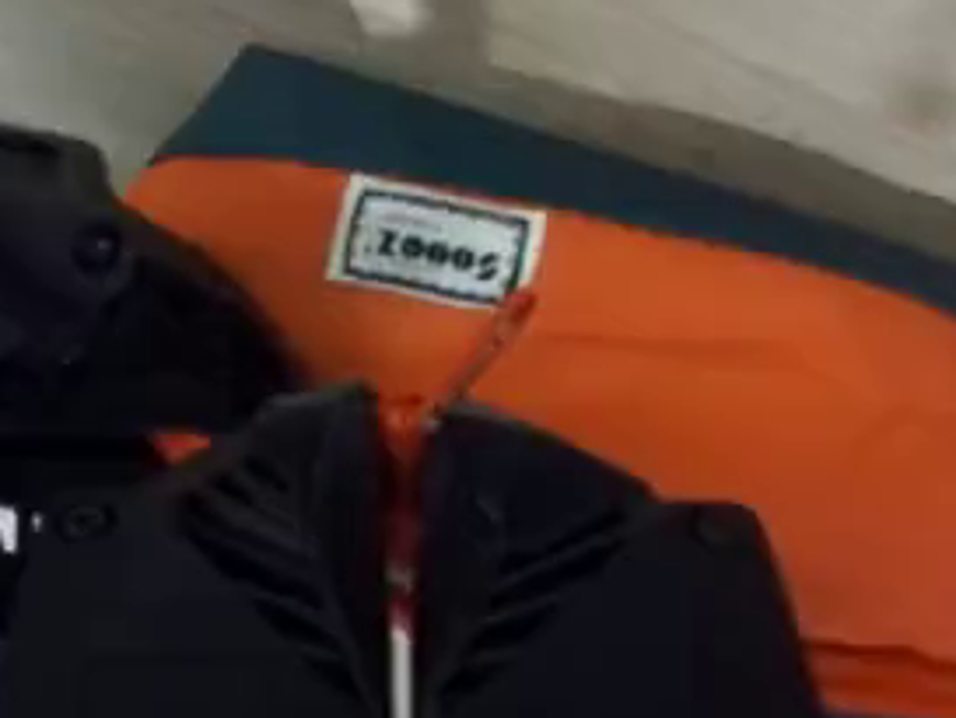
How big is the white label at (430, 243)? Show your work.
Real size ≈ 3.7 cm
Edge pixels: (337, 225), (533, 264)
Size in pixels = sqrt((533 - 337)^2 + (264 - 225)^2) = 200 px
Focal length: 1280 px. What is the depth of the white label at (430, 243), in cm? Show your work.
Distance from the camera = focal length * real size / size in pixels = 1280 * 3.7 / 200 = 23.7 cm
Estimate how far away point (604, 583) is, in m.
0.154
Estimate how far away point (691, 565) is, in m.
0.156
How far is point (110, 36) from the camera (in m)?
0.274
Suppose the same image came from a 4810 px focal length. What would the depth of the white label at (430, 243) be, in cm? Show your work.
Distance from the camera = focal length * real size / size in pixels = 4810 * 3.7 / 200 = 89.0 cm
